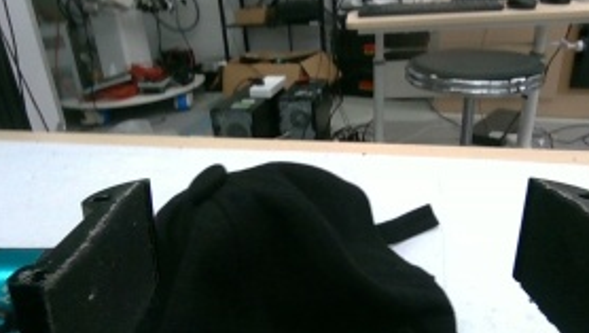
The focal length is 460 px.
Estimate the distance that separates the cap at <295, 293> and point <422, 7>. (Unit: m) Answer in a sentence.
The distance from the cap at <295, 293> to point <422, 7> is 1.531 metres.
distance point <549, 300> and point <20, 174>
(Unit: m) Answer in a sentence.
The distance of point <549, 300> from point <20, 174> is about 0.506 metres.
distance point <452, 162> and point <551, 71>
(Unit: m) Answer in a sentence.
The estimated distance from point <551, 71> to point <452, 162> is 2.334 metres.
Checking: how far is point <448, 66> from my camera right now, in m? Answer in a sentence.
The camera is separated from point <448, 66> by 1.110 metres.
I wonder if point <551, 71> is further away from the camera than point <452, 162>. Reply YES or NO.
YES
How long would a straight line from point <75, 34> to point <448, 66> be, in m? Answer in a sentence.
Point <75, 34> and point <448, 66> are 2.702 metres apart.
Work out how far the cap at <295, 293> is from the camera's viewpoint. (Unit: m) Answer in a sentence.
Along the camera's viewing axis, the cap at <295, 293> is 0.156 metres out.
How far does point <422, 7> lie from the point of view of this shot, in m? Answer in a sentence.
In camera coordinates, point <422, 7> has a depth of 1.520 metres.
